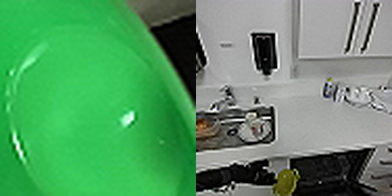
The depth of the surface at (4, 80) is 19 cm.
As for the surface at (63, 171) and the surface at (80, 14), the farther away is the surface at (63, 171).
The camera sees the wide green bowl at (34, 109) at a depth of 19 cm.
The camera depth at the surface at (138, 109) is 17 cm.
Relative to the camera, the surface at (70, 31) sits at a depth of 17 cm.
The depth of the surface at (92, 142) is 18 cm.
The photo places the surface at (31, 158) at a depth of 19 cm.
